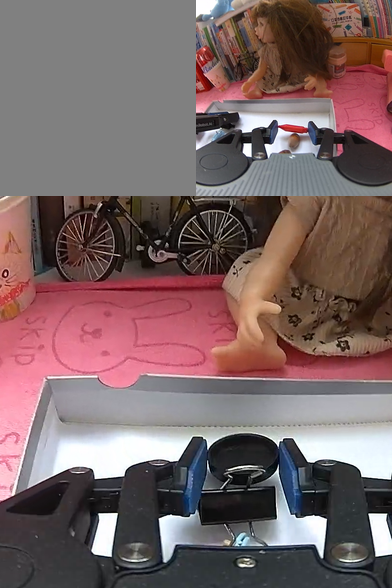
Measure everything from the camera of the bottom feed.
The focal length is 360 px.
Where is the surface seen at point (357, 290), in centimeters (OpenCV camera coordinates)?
(11.3, -7.1, 23.2)

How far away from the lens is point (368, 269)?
21.9 centimetres

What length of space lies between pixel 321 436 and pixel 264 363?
58 millimetres

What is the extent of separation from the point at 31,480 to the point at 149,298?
0.178m

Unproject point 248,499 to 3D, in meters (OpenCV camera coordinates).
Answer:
(0.021, 0.046, 0.149)

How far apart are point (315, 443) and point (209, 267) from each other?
0.175 metres

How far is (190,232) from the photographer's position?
0.283 meters

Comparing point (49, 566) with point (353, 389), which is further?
point (353, 389)

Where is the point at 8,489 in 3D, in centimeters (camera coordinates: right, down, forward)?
(-9.6, 5.0, 16.3)

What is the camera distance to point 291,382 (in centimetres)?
18.1

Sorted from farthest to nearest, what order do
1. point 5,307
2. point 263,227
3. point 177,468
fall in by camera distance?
point 263,227
point 5,307
point 177,468

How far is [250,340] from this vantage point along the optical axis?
0.643 feet

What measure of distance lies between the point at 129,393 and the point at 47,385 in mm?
42

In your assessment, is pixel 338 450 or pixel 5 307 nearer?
pixel 338 450

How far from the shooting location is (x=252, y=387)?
18.2 centimetres

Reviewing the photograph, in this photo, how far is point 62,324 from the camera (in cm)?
25.2

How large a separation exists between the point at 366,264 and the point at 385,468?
0.138 metres

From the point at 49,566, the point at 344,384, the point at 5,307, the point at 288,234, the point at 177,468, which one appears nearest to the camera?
the point at 49,566

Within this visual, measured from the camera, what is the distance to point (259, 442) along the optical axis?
0.545 ft

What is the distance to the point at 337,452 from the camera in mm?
191

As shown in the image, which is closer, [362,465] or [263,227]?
[362,465]

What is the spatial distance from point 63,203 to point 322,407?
0.258 metres

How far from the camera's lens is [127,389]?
7.03 inches
